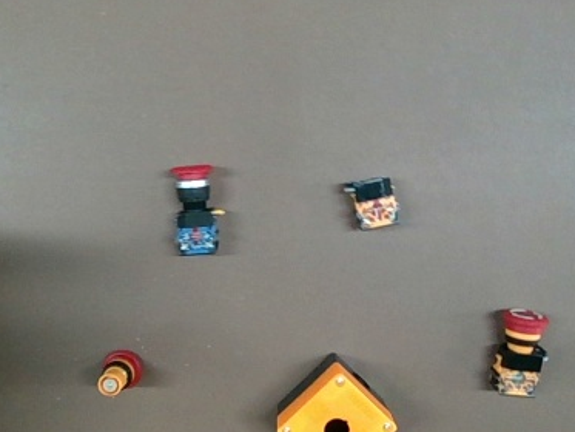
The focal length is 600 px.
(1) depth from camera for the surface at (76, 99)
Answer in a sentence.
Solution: Its depth is about 53.7 cm.
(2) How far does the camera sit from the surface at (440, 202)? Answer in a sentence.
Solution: I'd say 54.9 cm.
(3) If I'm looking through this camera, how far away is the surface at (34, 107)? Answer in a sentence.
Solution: I'd say 53.7 cm.
